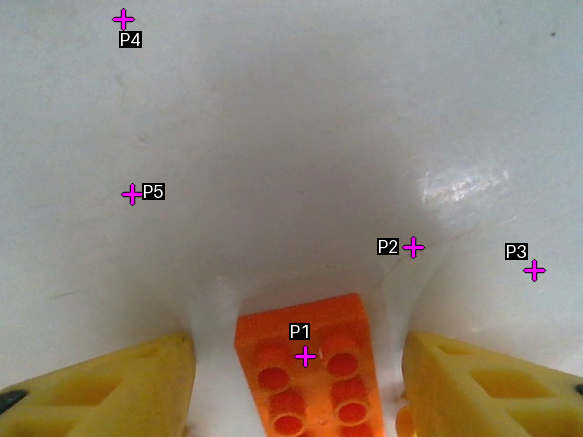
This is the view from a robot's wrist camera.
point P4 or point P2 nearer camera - point P4
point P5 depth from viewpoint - 76 mm
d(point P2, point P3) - 33 mm
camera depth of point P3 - 89 mm
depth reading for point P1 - 82 mm
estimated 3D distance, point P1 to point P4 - 78 mm
